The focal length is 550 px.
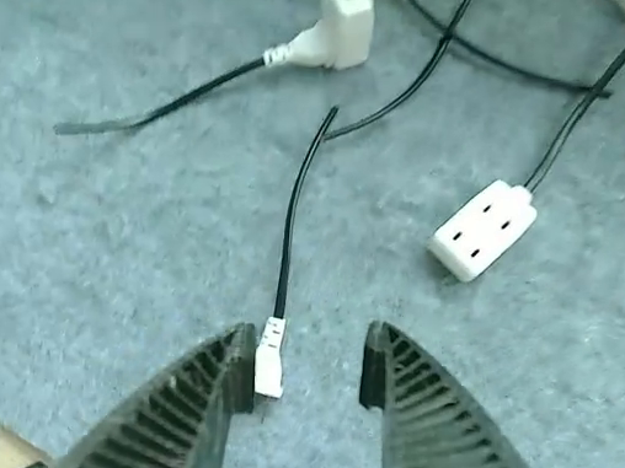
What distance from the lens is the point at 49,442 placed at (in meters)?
0.284

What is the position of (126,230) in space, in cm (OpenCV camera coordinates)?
(-10.5, -0.2, 31.0)

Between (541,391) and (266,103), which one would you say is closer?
(541,391)

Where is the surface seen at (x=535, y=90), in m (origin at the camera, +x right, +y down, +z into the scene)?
(0.128, -0.082, 0.323)

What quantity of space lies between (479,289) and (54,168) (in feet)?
0.814

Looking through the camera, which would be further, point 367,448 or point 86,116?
point 86,116

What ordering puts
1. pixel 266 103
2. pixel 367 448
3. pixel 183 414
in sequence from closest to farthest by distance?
pixel 183 414, pixel 367 448, pixel 266 103

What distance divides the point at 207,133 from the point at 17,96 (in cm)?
12.0

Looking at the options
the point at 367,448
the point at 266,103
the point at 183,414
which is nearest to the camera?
the point at 183,414

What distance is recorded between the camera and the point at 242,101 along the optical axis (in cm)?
32.7

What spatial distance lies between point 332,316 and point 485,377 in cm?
8.3

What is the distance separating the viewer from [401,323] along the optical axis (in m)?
0.292

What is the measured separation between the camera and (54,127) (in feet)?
1.073

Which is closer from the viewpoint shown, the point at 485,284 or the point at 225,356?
the point at 225,356

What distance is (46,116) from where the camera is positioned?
1.080 feet

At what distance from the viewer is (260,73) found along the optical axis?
33.2 centimetres

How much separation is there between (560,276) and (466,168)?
7.5 centimetres

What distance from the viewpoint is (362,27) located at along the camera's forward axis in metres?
0.298

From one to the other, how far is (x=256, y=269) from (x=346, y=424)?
9.3 cm

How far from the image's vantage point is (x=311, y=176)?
31.4 cm

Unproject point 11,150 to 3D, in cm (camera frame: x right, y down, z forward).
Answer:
(-17.7, -4.9, 32.4)

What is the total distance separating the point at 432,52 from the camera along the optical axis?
331 millimetres

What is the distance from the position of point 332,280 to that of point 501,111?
137 mm
